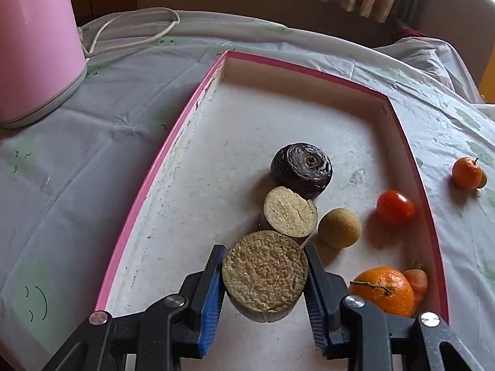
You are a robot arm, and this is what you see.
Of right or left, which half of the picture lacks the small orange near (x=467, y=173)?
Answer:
Left
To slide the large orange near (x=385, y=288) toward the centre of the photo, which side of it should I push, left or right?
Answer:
Right
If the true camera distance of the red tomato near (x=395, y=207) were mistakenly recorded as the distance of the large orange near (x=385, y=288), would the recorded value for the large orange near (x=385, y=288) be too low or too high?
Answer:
Too high
